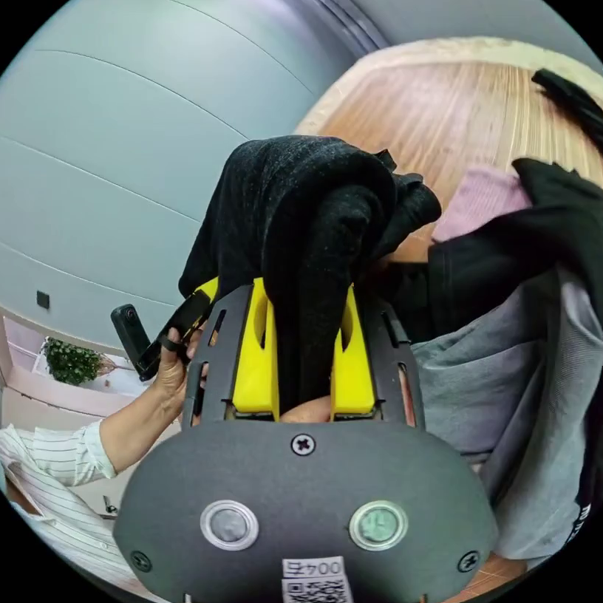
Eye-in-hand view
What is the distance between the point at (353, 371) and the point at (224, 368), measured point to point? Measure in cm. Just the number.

4.8

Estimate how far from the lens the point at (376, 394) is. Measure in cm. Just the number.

6.4

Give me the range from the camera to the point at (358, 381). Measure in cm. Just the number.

6.9

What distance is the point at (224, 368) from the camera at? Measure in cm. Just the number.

7.2

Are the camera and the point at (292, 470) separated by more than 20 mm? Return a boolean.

True

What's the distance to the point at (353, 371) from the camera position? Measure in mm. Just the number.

72

